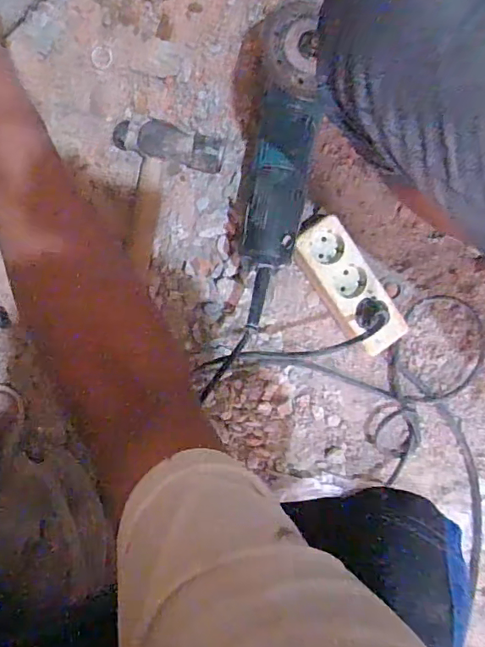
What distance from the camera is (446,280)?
619 millimetres

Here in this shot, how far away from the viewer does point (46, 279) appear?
1.945 ft

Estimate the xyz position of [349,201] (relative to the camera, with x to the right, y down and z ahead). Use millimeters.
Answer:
(124, -142, 608)

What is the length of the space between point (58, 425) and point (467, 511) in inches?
19.29

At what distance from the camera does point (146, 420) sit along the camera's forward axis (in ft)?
2.02

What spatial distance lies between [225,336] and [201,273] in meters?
0.08

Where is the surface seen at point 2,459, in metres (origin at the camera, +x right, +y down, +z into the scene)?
(-0.271, 0.153, 0.586)

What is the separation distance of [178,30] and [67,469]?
0.51 m

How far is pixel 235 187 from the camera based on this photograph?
1.938ft

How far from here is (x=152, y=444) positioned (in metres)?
0.61

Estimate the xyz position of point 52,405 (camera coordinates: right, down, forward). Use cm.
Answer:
(-22.2, 9.5, 60.4)

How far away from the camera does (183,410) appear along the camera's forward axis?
617 mm

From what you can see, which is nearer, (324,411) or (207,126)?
(207,126)

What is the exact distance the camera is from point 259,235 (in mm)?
533

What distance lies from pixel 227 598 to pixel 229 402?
0.39 meters

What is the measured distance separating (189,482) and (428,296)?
443mm

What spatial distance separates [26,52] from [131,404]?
0.41m

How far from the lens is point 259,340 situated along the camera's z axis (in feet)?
2.00

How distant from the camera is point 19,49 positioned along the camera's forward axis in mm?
547
